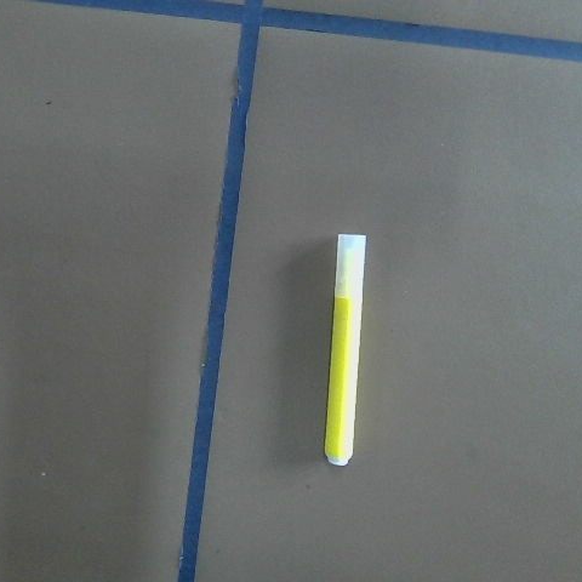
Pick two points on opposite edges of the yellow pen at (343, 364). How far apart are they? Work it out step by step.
Actual size ≈ 13.2 cm
Edges: (337, 465), (352, 235)
Apparent size = sqrt((352 - 337)^2 + (465 - 235)^2) = 230 px
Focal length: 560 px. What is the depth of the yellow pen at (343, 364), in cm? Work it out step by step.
Distance = focal length * actual size / apparent size = 560 * 13.2 / 230 = 32.1 cm
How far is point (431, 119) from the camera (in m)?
0.32
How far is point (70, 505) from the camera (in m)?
0.34
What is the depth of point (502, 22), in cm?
31.0
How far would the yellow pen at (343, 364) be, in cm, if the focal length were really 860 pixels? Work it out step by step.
Distance = focal length * actual size / apparent size = 860 * 13.2 / 230 = 49.4 cm
